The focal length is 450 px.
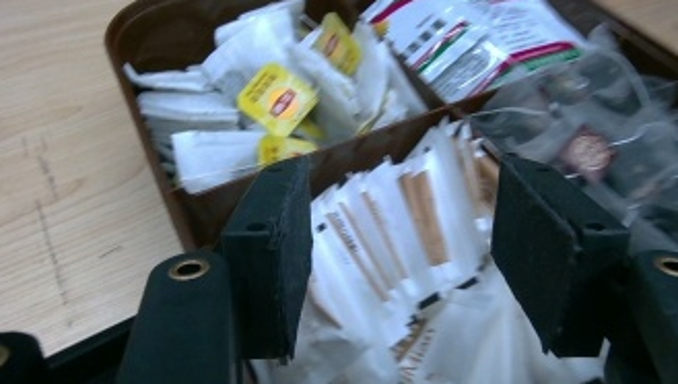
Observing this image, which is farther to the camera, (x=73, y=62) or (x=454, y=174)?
(x=73, y=62)

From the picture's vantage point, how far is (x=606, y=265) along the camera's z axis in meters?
0.07

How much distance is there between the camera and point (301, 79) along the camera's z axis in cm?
21.6

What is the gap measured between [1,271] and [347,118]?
16.7cm

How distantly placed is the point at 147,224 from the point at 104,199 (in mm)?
28

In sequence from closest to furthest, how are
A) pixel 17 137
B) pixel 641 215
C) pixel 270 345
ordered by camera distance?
pixel 270 345 → pixel 641 215 → pixel 17 137

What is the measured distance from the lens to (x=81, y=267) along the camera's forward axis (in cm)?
20.8

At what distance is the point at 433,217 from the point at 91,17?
29.8 centimetres

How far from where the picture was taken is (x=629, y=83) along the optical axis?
215 millimetres

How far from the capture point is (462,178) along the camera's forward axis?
0.571 feet

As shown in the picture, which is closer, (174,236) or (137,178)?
(174,236)

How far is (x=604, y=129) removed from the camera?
18.2cm

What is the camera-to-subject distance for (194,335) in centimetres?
6.1

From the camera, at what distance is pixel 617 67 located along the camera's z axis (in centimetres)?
21.9

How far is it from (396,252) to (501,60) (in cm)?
13.1

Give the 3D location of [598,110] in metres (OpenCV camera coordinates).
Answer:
(0.115, -0.036, 0.190)

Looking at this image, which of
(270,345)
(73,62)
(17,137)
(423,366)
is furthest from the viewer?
(73,62)

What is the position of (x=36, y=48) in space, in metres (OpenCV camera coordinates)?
(-0.196, -0.093, 0.308)

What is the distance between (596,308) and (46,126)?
288mm

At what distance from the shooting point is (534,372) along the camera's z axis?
12.8 centimetres

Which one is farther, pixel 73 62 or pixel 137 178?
pixel 73 62

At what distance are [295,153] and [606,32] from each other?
0.19 meters

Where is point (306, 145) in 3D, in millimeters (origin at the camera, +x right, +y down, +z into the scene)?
(-15, -21, 209)
